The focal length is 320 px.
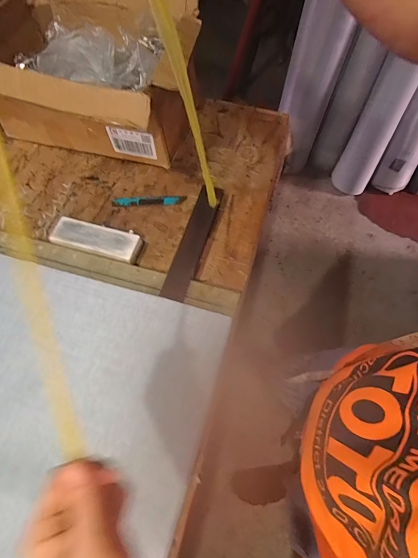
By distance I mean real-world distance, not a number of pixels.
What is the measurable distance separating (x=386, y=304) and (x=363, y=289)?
0.12m

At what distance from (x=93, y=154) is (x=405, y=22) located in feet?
2.35

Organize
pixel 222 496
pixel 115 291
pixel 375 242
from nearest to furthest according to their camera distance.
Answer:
1. pixel 115 291
2. pixel 222 496
3. pixel 375 242

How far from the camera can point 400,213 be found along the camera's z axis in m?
1.66

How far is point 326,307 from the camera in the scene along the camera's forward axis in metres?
1.46

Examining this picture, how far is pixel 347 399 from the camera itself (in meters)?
0.34

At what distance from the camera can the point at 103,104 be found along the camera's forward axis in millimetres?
605

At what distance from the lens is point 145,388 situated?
509 mm

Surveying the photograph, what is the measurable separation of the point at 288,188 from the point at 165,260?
4.149ft

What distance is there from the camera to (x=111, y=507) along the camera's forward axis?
246mm

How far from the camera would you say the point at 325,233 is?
1640 mm

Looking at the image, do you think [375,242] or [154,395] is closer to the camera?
[154,395]

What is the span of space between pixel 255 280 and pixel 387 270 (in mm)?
651

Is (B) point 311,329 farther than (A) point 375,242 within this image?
No

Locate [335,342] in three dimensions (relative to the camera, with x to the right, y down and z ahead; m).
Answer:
(0.552, 0.275, 1.383)

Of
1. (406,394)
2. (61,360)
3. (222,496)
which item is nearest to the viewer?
(406,394)

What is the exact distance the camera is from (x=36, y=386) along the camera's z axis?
0.52 meters

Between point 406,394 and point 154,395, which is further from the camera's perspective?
point 154,395

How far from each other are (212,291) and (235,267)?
0.264ft

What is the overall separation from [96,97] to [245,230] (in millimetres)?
389

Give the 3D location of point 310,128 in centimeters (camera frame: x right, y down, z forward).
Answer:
(48.8, -72.2, 152.8)

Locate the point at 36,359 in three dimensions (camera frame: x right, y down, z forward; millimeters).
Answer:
(-293, 137, 539)

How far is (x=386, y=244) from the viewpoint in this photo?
5.259ft
